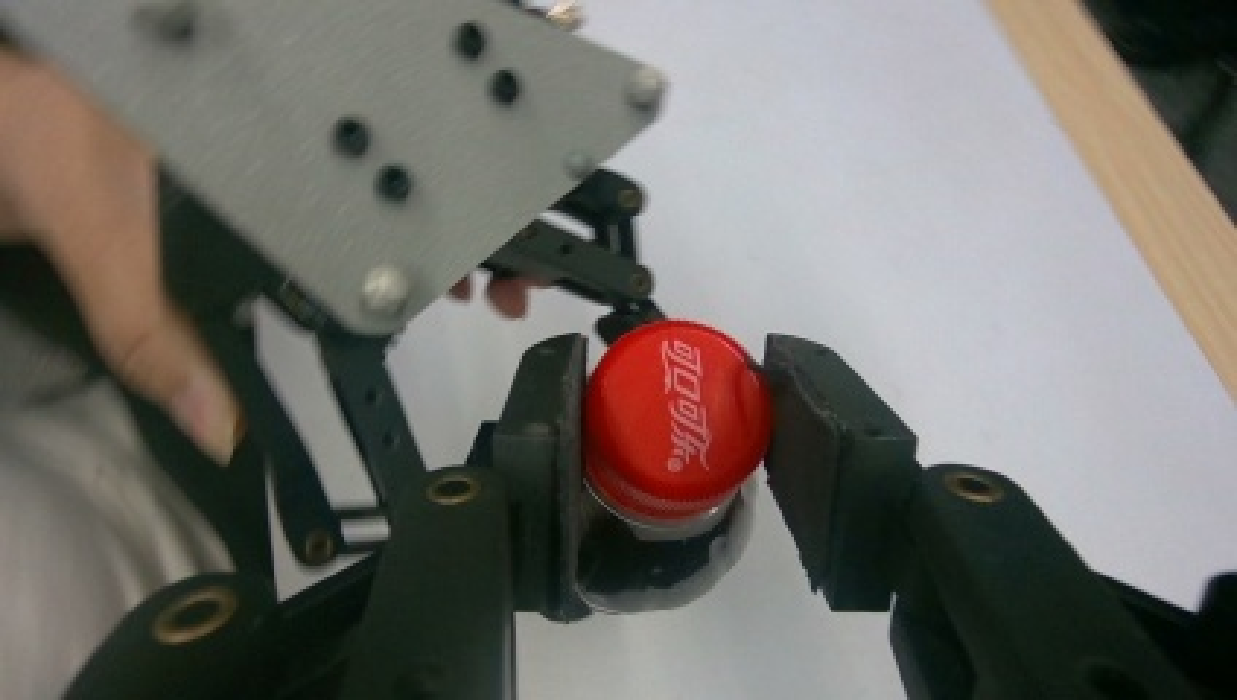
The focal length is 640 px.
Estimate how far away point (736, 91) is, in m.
0.394
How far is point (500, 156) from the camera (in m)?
0.088
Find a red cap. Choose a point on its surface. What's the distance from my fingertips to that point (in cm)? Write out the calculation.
Where the fingertips would meet: at (667, 386), depth ≈ 11.2 cm
Red cap: at (675, 401), depth ≈ 9.1 cm
Ahead = object depth − fingertip depth = 9.1 − 11.2 = -2.1 cm
Right of the fingertips ≈ -0.1 cm
Down from the fingertips ≈ 0.1 cm
Straight-line distance = √(ahead² + right² + down²) = √((-2.1)² + (-0.1)² + 0.1²) = 2.1 cm
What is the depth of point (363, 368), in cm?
13.0
